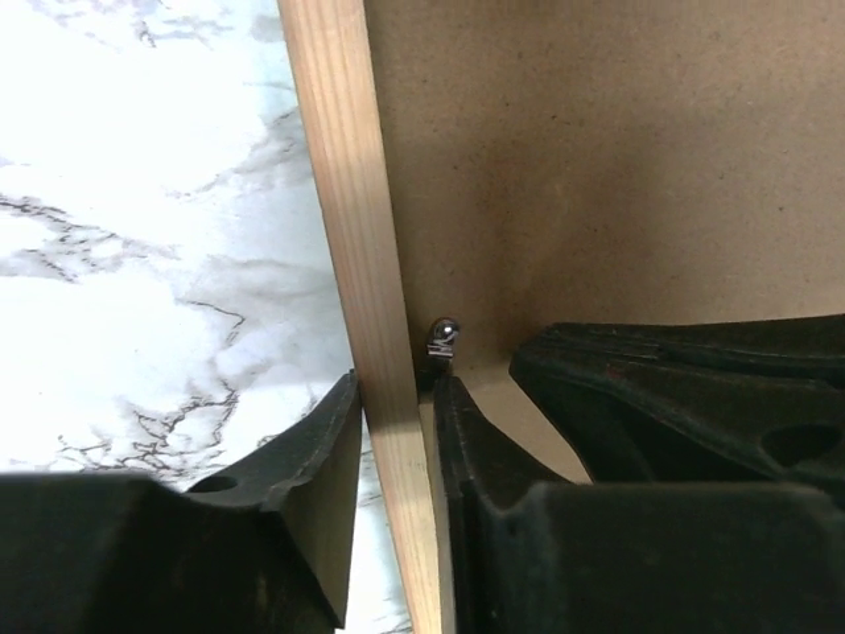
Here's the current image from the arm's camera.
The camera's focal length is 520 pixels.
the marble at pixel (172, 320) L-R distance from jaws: Left by 6.2 centimetres.
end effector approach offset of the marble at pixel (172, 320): 0.9 centimetres.
